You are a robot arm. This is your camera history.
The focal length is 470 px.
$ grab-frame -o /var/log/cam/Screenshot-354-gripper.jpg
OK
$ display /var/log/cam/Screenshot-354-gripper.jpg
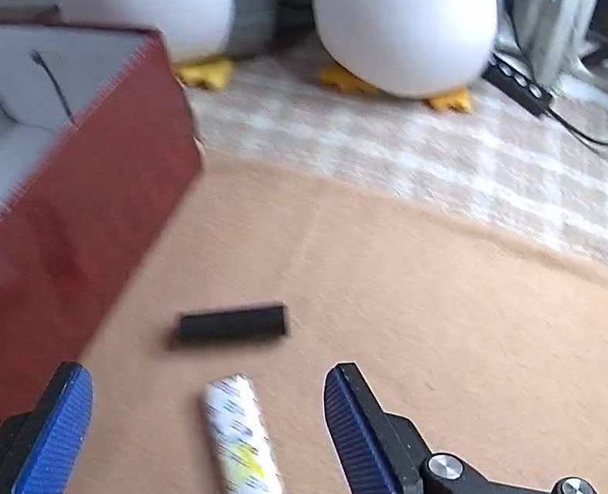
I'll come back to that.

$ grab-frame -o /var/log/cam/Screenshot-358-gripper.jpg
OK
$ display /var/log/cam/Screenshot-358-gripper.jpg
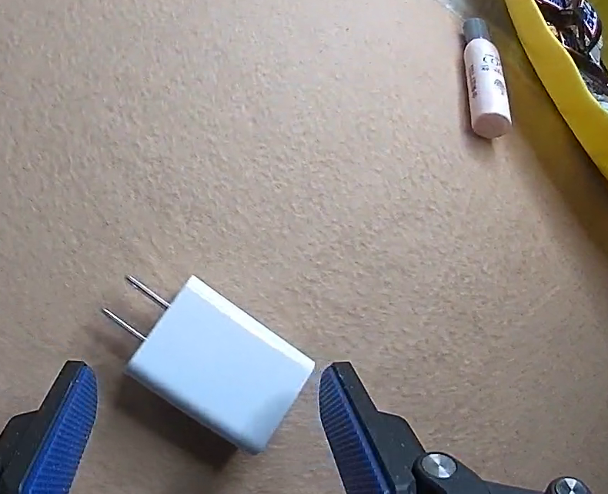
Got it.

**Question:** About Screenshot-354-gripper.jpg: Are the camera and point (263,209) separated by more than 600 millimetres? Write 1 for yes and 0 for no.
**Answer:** 0

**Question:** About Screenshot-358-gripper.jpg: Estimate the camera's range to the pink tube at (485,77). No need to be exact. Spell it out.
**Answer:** two hundred sixteen millimetres

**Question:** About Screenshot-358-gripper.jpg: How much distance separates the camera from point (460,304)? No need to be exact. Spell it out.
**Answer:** one hundred ninety-four millimetres

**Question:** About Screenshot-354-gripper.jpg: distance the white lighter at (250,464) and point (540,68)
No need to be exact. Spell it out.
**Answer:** three hundred thirty-four millimetres

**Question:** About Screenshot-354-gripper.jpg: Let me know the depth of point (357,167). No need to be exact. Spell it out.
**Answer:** two hundred eighty-three millimetres

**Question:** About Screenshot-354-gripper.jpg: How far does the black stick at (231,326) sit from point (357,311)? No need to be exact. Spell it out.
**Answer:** sixty-four millimetres

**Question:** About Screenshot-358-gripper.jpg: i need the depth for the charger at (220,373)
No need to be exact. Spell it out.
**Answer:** one hundred thirty-one millimetres

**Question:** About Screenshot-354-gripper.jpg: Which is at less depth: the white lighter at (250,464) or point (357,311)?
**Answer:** the white lighter at (250,464)

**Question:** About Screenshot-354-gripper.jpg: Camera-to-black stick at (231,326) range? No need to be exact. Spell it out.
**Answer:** two hundred seventeen millimetres

